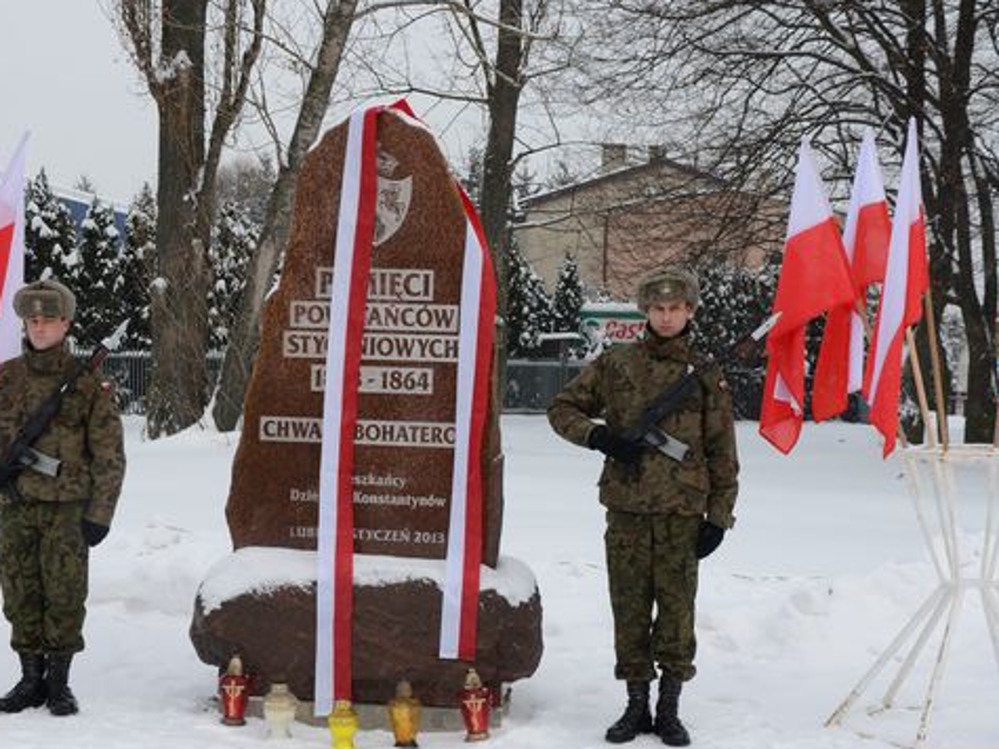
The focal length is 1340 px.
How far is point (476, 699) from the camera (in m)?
5.062
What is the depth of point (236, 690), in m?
5.168
